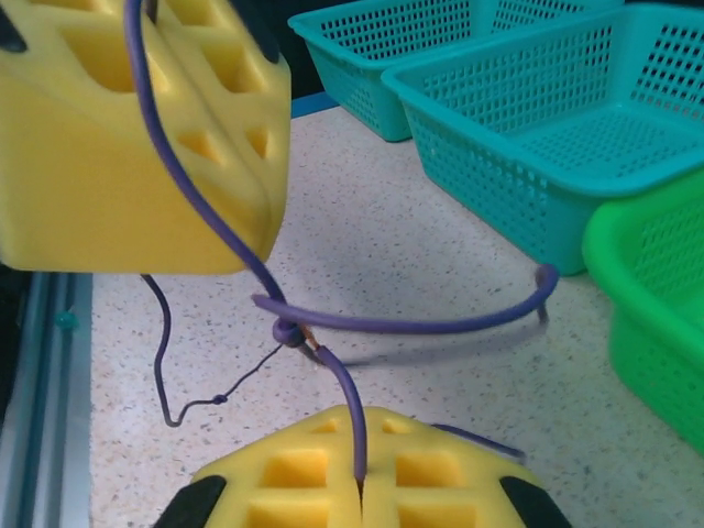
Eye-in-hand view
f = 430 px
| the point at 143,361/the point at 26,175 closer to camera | point at 26,175 |
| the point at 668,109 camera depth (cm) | 47.3 |
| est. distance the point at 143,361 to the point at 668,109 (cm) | 58.1 |
